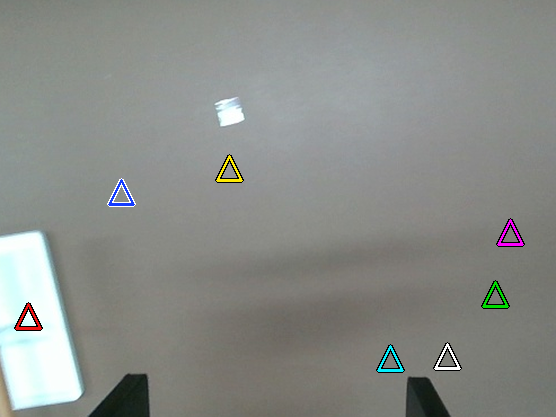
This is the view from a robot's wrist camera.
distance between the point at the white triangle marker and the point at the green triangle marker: 10.6 centimetres.
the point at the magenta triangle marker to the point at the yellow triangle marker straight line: 37.5 centimetres.
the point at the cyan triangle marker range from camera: 58.0 centimetres.
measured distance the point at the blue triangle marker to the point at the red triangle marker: 22.1 centimetres.
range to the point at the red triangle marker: 61.9 centimetres.
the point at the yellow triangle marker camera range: 57.4 centimetres.
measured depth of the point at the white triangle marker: 57.2 centimetres.
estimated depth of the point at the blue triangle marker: 59.0 centimetres.
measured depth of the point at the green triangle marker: 55.8 centimetres.
